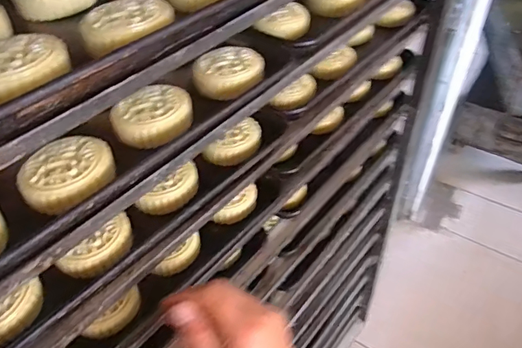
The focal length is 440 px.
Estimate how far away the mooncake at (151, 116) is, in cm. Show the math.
Edges: (109, 116), (193, 116)
True size ~ 7.8 cm
Apparent size = 193 - 109 = 84 px
Depth = focal length * true size / apparent size = 440 * 7.8 / 84 = 40.9 cm
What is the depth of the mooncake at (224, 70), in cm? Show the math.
Edges: (191, 73), (264, 73)
True size ~ 7.6 cm
Apparent size = 264 - 191 = 73 px
Depth = focal length * true size / apparent size = 440 * 7.6 / 73 = 45.8 cm
